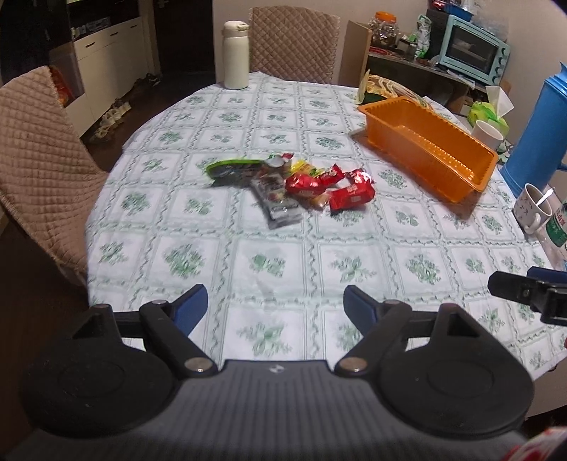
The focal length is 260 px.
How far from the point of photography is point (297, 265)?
0.995 feet

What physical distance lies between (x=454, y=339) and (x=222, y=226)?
0.30 meters

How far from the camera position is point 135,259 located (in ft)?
0.97

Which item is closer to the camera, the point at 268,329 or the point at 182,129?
the point at 268,329

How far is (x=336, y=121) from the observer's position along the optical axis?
529 millimetres

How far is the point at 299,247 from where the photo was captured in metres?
0.32

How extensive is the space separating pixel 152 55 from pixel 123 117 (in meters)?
1.08

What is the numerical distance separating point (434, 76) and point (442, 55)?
0.957 feet

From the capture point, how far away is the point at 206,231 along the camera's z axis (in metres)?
0.33

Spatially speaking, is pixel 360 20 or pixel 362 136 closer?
pixel 362 136

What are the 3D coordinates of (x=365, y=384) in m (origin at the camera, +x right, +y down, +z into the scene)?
(0.021, 0.038, 0.051)

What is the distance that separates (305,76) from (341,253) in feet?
3.75

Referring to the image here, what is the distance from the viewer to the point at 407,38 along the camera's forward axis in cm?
106.7

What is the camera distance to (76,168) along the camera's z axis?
0.77 m

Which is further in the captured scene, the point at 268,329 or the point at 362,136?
the point at 362,136

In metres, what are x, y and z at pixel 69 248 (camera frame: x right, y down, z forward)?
(-0.665, 0.077, 0.659)

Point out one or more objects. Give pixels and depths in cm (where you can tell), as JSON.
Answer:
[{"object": "round table", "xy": [269, 248], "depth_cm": 31.7}, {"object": "empty orange plastic tray", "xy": [429, 145]}, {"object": "green packet", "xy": [234, 168], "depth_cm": 36.2}, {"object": "white flask", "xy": [236, 55], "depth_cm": 55.9}, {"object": "clear dark packet", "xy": [278, 206]}]

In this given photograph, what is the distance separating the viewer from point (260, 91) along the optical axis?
0.62m
